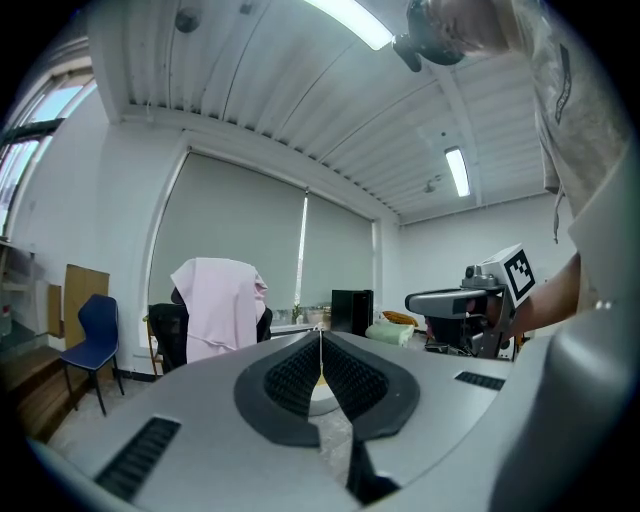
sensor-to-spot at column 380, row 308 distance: 9.4 feet.
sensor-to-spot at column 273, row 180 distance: 6.5 feet.
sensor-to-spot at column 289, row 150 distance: 6.0 feet.
